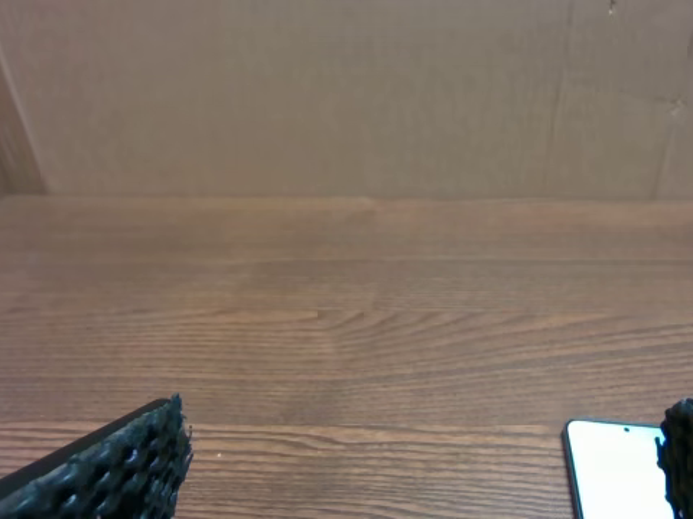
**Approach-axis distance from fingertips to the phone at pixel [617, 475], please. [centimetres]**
Approximately 11.1 centimetres

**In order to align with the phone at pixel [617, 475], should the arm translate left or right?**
Right

